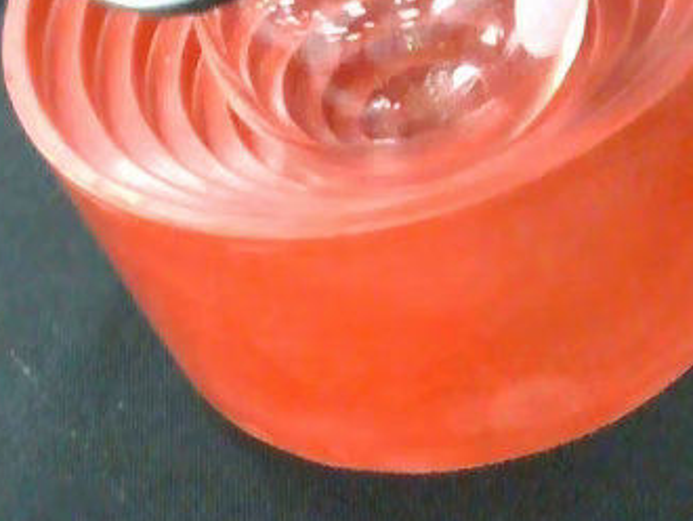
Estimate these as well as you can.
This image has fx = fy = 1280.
<question>Please compute the straight-line distance between pixel x=658, y=454 and the round-bottom flask located at x=425, y=15. Report lengths in cm. Number only.</question>
<answer>6.0</answer>
<question>Depth estimate for pixel x=481, y=412, please. Report lengths in cm. Number only.</question>
<answer>15.3</answer>
<question>how about pixel x=364, y=114, is it farther than 7.8 centimetres from the camera</question>
<answer>Yes</answer>
<question>In three-dimensional space, how far apart are the red ribbed stand located at x=475, y=311 and pixel x=568, y=488? Report lengths in cm. Number only.</question>
<answer>3.3</answer>
<question>Given 8.3 centimetres, is the red ribbed stand located at x=475, y=311 nearer the camera than that?</question>
<answer>No</answer>
